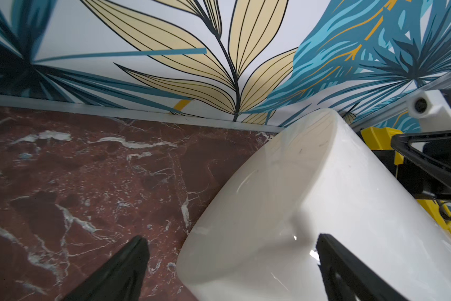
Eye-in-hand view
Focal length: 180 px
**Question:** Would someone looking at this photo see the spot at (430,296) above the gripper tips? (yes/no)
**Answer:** No.

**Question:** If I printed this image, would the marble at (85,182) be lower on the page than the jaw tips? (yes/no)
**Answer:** No.

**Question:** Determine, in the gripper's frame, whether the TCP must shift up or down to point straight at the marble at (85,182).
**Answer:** Down.

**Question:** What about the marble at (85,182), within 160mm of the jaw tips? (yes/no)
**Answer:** No.

